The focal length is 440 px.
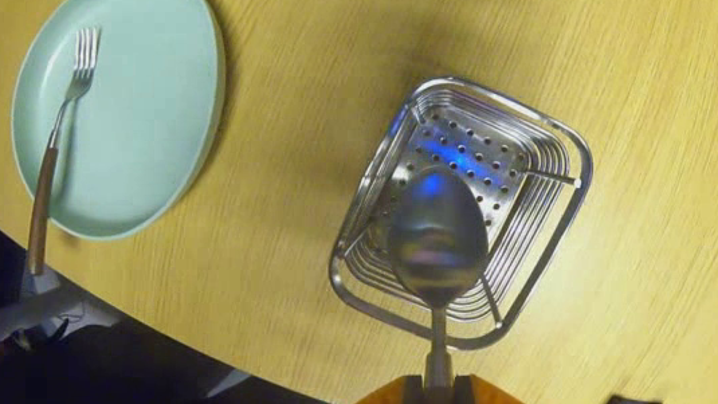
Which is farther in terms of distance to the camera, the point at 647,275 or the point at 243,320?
the point at 243,320

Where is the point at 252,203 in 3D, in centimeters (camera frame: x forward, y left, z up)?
(28.1, 6.9, -0.1)

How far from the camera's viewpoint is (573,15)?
0.745ft

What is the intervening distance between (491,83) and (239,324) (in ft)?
0.819

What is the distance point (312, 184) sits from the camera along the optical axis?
0.272 metres

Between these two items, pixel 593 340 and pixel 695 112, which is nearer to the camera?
pixel 695 112

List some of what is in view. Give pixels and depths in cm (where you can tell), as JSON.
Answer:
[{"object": "wire cutlery holder", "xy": [514, 113]}, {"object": "wooden table", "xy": [648, 113], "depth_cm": 22.5}, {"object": "fork", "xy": [43, 185]}, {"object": "pale green plate", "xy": [152, 101], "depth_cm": 28.0}, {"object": "spoon", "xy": [436, 238]}]

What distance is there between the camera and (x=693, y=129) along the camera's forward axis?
21.9cm

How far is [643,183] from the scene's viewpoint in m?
0.231

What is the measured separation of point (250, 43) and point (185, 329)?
239 mm

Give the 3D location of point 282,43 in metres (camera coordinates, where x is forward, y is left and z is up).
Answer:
(0.263, 0.053, 0.115)

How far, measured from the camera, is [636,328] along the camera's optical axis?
0.243 meters

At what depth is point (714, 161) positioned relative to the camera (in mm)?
217

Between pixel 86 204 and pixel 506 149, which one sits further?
pixel 86 204

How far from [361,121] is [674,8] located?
229 millimetres

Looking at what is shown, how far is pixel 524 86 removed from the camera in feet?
0.786

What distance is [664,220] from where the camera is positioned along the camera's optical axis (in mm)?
231

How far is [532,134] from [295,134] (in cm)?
14.1
